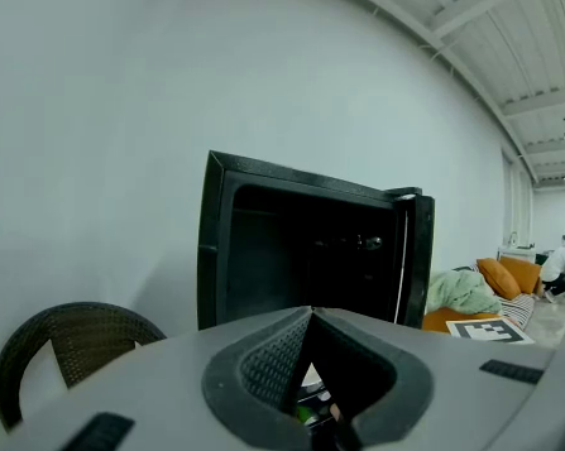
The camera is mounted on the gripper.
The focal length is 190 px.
Between the point at <159, 94> and the point at <212, 163>, the one that lies farther from the camera is the point at <159, 94>.
The point at <135, 177> has a depth from the camera of 26 inches.
The real-world distance between the point at <159, 94> and the point at <455, 156> is approximately 82 inches.
The depth of the point at <455, 156> is 46 inches.
